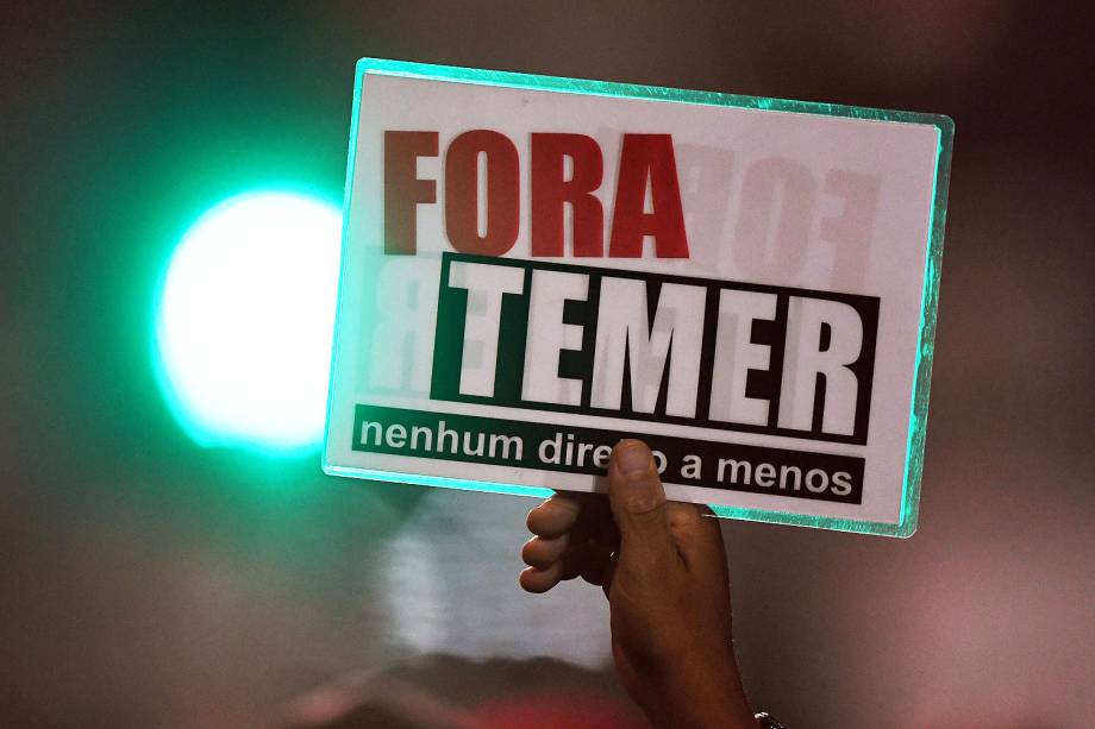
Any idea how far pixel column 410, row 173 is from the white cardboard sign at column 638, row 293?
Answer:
~5.2 inches
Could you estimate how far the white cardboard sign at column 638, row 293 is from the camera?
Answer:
It's about 24.8 inches away.
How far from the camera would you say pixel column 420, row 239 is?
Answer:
Looks like 24.9 inches.
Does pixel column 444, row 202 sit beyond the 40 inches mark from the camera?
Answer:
no
